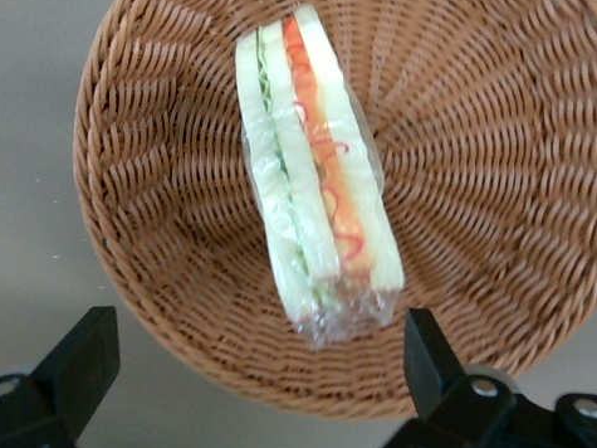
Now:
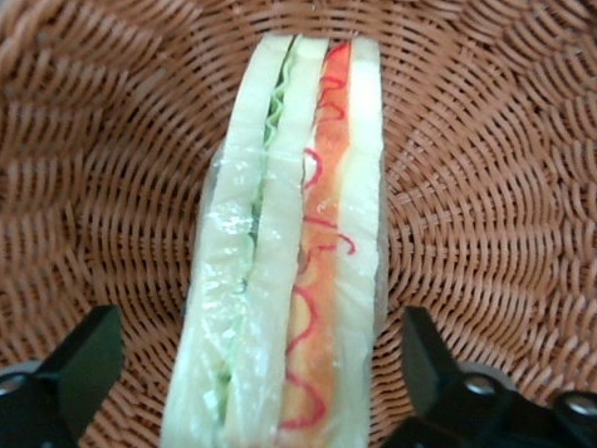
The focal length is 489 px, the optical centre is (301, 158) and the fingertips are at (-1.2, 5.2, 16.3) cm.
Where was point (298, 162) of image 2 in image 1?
[292, 113]
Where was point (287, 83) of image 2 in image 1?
[265, 65]
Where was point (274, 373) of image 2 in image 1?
[322, 235]
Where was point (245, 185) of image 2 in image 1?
[266, 142]
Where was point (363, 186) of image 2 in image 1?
[337, 107]
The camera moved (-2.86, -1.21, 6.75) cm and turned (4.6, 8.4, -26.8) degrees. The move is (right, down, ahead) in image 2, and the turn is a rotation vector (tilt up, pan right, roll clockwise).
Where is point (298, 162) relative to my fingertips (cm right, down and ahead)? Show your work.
Match in image 1: (292, 113)
Lens distortion: small
With the camera's turn undone = (292, 113) rotated by (-4.6, -8.4, 26.8) degrees = (235, 135)
Shift in x = 235 - 298 = -63 px
Pixels from centre = 235 - 301 = -66 px
Depth = (focal length × move right - pixels from centre × move ahead) / shift = (489 × (-2.86) - (-66) × 6.75) / (-63) = (-1398.54 - (-445.5)) / (-63) = -953.04 / (-63) = 15.1 cm
Right of the camera = (x - centre x) × depth / focal length = (298 - 301) × 15.1 / 489 = -0.1 cm
Down from the camera = (y - centre y) × depth / focal length = (162 - 158) × 15.1 / 489 = 0.1 cm
Offset = (right, down, depth) - fingertips = (-0.1, 0.1, 15.1) - (-1.2, 5.2, 16.3) = (1.1, -5.1, -1.2) cm
Between the fingers? no
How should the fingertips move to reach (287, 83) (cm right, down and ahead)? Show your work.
Match in image 1: (265, 65)
Lens distortion: small
With the camera's turn undone = (265, 65) rotated by (-4.6, -8.4, 26.8) degrees = (233, 80)
Shift in x = 233 - 287 = -54 px
Pixels from centre = 233 - 301 = -68 px
Depth = (focal length × move right - pixels from centre × move ahead) / shift = (489 × (-2.86) - (-68) × 6.75) / (-54) = (-1398.54 - (-459)) / (-54) = -939.54 / (-54) = 17.4 cm
Right of the camera = (x - centre x) × depth / focal length = (287 - 301) × 17.4 / 489 = -0.5 cm
Down from the camera = (y - centre y) × depth / focal length = (83 - 158) × 17.4 / 489 = -2.7 cm
Offset = (right, down, depth) - fingertips = (-0.5, -2.7, 17.4) - (-1.2, 5.2, 16.3) = (0.7, -7.9, 1.1) cm
Between the fingers? no
